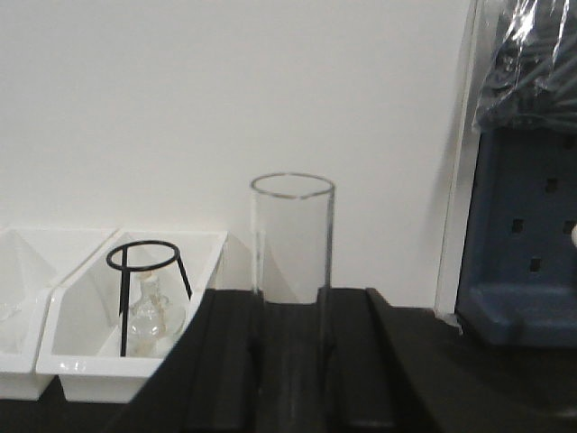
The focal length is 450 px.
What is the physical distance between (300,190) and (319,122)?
0.495m

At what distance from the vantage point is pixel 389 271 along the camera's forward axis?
658mm

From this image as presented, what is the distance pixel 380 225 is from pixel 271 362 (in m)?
0.556

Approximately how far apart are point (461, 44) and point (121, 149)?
46.6 centimetres

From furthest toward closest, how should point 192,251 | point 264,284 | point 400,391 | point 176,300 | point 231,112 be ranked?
1. point 192,251
2. point 231,112
3. point 176,300
4. point 264,284
5. point 400,391

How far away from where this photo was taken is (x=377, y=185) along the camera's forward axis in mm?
622

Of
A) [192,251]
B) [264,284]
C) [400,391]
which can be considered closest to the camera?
[400,391]

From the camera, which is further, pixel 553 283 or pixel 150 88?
pixel 553 283

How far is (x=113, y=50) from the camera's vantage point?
0.574m

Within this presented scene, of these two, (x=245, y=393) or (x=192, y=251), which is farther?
(x=192, y=251)

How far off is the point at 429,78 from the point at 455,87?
1.45 inches

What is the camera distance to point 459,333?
60.8 centimetres

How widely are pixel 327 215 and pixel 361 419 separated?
0.053 m

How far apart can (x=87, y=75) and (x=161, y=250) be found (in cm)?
24.8

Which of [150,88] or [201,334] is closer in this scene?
[201,334]

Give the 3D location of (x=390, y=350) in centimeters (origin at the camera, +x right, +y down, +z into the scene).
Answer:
(2.0, 2.9, 8.7)

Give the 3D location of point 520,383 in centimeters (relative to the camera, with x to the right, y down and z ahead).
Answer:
(26.6, 20.8, 51.4)

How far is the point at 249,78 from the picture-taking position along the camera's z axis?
22.95 inches

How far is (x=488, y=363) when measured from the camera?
547 mm

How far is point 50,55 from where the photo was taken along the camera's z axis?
57.6 cm

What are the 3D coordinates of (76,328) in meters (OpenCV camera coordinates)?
(-0.232, 0.140, 0.497)

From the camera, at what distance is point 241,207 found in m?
0.635

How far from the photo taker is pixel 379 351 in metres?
0.092
